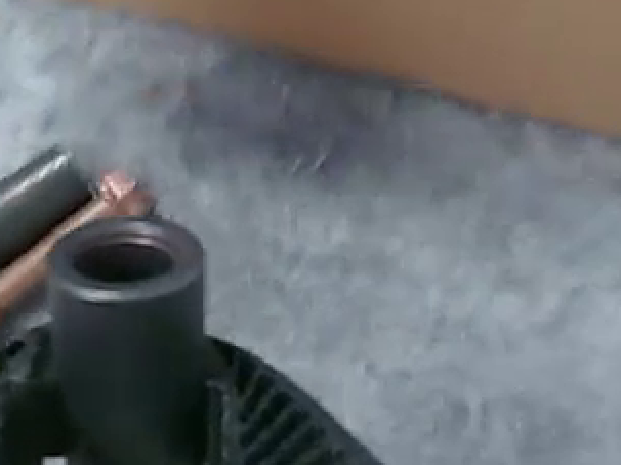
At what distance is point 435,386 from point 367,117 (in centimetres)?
6.7

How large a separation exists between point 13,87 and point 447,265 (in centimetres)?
11.6

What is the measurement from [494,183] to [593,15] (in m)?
0.046

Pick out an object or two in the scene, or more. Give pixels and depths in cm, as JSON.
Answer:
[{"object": "black sleeve", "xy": [126, 341], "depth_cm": 10.7}]

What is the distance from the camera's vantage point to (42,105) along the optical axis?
23.0 centimetres

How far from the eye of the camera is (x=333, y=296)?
0.217m

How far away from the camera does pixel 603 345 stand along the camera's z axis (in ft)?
0.708

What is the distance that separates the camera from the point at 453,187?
0.226 meters

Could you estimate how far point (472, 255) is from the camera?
0.221 metres

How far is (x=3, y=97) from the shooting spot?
0.754 feet

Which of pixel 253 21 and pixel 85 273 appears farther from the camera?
pixel 253 21

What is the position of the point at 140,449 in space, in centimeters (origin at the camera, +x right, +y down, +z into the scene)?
(-2.1, 2.8, 11.6)

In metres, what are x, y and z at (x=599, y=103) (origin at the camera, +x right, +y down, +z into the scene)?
(0.064, -0.029, 0.221)

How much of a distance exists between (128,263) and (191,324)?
0.043ft

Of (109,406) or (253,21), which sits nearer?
(109,406)

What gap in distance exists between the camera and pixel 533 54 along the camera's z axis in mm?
212

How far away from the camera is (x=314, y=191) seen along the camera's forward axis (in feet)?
0.738
